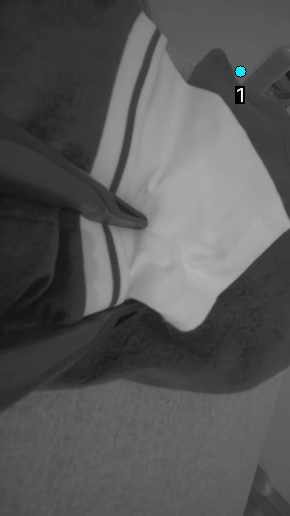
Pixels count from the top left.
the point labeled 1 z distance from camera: 0.40 m
